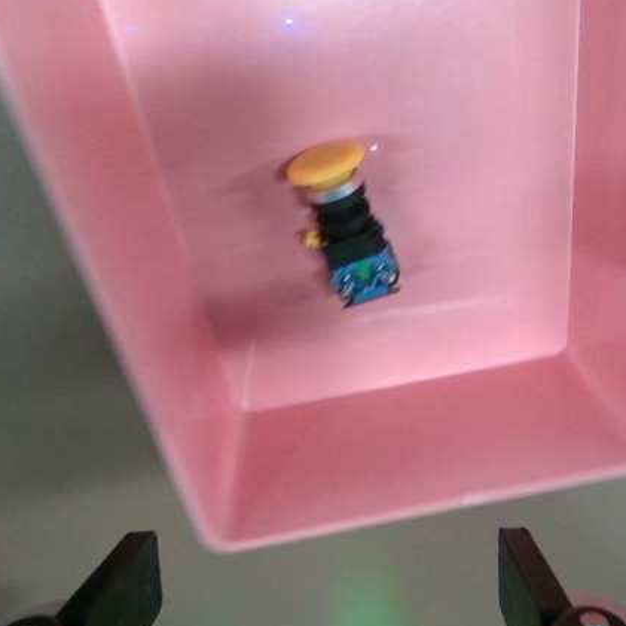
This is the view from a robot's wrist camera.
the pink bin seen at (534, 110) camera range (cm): 29.2
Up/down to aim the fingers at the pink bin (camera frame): up
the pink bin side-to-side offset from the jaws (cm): right: 9.7
